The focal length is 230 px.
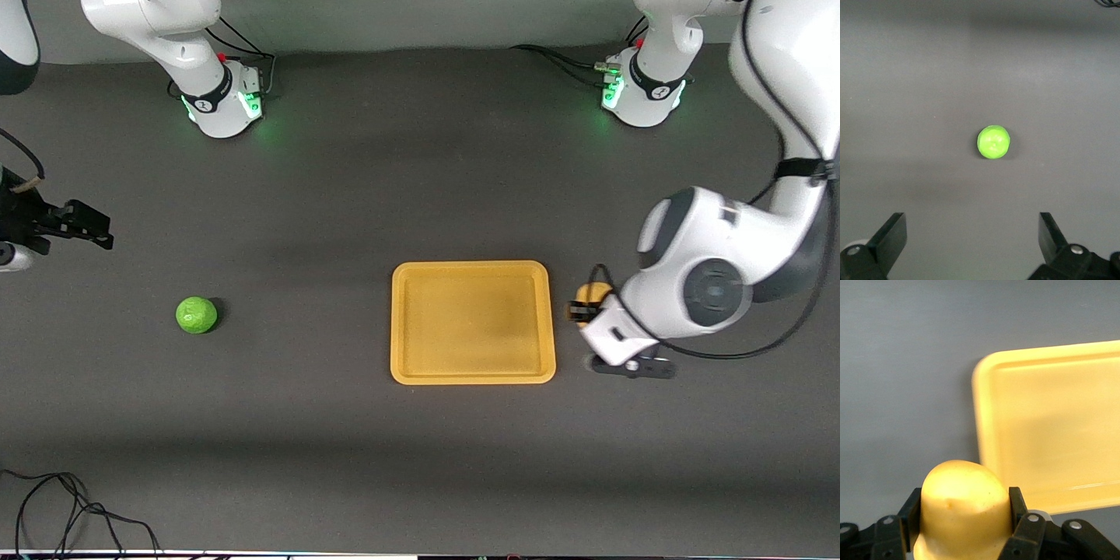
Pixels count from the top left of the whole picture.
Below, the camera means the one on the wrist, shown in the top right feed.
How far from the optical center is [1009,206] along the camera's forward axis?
1.917 feet

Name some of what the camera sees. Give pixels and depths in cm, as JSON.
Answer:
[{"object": "apple", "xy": [993, 142], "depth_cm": 48.8}]

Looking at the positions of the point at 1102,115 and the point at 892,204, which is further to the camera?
the point at 892,204

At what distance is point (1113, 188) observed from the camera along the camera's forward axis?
57.0cm

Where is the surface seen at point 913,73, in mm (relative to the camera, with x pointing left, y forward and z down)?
(156, 535, -158)

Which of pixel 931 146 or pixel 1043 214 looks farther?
pixel 931 146

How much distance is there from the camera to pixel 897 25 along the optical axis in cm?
51.8

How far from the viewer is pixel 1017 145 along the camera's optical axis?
1.829 feet

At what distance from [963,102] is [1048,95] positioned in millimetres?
204

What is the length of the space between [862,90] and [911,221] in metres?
0.354

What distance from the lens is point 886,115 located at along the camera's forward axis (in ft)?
1.813

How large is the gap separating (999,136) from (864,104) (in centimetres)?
34.0

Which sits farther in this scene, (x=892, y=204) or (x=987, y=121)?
(x=892, y=204)

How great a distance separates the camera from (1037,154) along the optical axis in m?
0.560

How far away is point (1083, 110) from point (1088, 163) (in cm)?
13.1

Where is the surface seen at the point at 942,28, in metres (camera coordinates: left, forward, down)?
(0.086, 0.517, -0.255)

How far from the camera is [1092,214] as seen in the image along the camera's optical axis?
0.583 meters

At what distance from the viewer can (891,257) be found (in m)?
0.129
